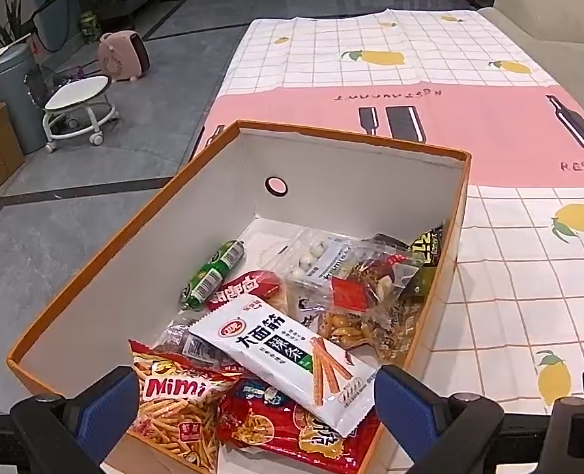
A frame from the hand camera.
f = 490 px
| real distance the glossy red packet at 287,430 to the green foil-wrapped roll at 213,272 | 0.166 m |
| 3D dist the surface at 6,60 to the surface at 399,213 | 1.600 m |
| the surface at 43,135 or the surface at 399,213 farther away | The surface at 43,135 |
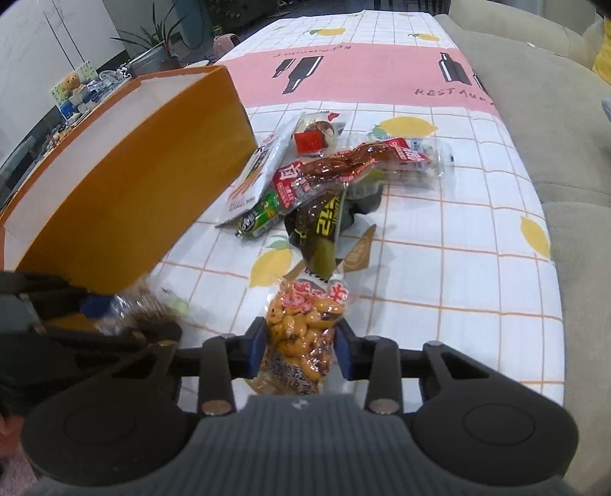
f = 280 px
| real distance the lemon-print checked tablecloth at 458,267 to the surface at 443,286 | 0.020 m |
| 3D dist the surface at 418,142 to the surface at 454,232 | 0.098 m |
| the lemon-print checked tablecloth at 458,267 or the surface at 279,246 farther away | The surface at 279,246 |
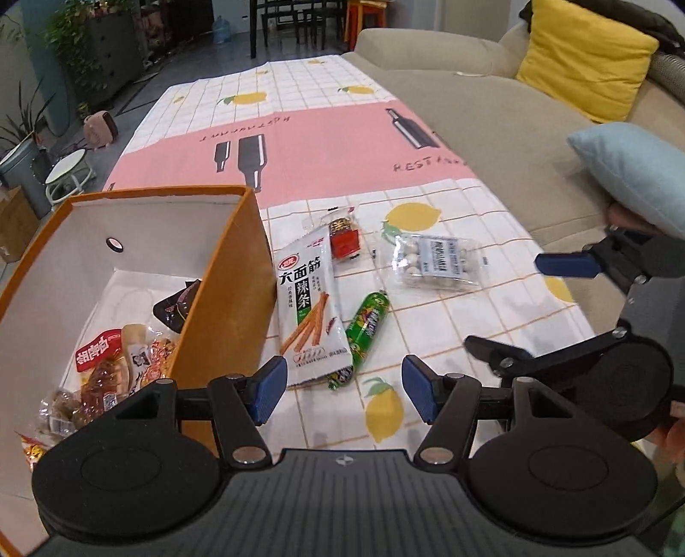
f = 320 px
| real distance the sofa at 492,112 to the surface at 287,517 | 0.731 m |
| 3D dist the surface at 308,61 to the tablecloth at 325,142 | 0.571 m |
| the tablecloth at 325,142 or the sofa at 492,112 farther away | The sofa |
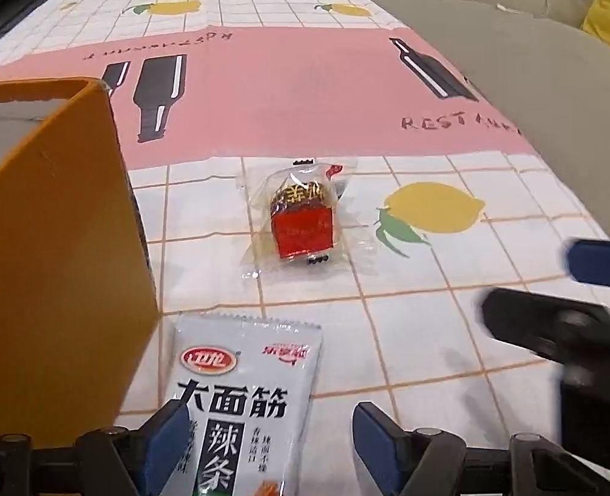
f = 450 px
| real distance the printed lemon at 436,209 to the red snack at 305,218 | 0.099 m |
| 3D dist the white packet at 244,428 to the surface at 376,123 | 0.254 m |
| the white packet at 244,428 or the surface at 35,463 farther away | The white packet at 244,428 |
